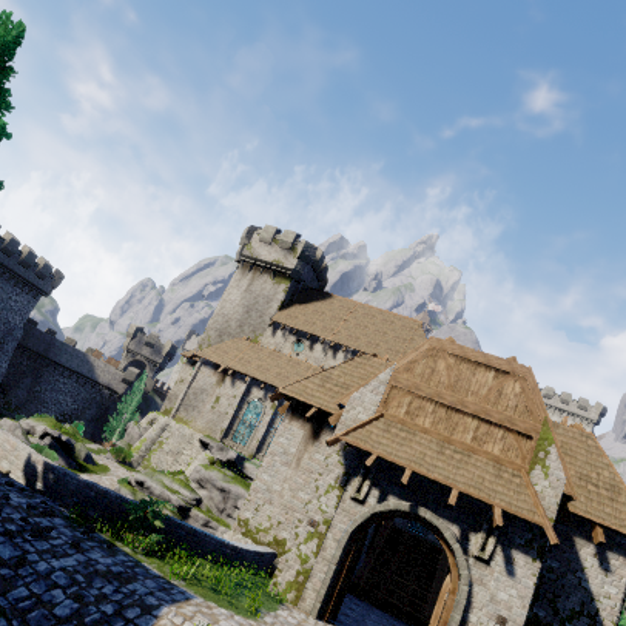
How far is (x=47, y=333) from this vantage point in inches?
2291

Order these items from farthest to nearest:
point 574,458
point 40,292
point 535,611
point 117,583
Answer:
point 40,292 → point 574,458 → point 535,611 → point 117,583

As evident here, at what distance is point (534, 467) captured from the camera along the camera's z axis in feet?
46.4

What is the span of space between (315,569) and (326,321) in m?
31.3

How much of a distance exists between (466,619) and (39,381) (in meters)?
58.9

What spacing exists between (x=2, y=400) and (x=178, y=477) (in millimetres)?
43528

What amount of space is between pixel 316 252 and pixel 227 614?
40.3 meters

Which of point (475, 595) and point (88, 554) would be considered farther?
point (475, 595)

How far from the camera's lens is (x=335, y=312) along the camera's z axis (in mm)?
45932

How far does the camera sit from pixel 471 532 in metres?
13.8

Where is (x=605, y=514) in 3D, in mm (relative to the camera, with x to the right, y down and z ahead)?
(8965, 6284, 15721)

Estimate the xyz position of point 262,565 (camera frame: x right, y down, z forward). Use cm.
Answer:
(-173, 855, 1622)

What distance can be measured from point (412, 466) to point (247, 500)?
23.8 feet

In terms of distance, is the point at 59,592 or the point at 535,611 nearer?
the point at 59,592

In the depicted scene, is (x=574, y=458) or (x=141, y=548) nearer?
(x=141, y=548)

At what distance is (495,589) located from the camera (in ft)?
42.9

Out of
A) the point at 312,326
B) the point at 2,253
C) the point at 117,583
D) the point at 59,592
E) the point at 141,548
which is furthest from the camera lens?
the point at 2,253

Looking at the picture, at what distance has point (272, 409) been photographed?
3786 cm

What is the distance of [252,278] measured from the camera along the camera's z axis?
47.4m

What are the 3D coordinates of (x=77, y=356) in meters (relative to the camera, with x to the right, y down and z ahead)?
(-29.53, 5.68, 59.49)

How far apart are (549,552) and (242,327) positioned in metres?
33.2

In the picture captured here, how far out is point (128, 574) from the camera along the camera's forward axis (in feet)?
32.3

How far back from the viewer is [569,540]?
15.9m
